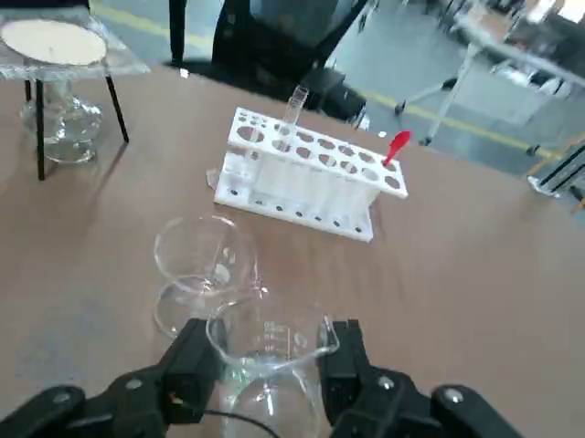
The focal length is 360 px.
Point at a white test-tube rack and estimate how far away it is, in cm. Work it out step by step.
Pixel: (295, 173)
Opposite edges: (302, 223), (326, 135)
Apparent size = sqrt((326 - 302)**2 + (223 - 135)**2) = 91 px
Actual size ~ 11.7 cm
Depth = focal length * actual size / apparent size = 360 * 11.7 / 91 = 46.3 cm
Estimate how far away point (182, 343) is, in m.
0.121
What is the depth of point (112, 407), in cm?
9.0
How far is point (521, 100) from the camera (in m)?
2.329
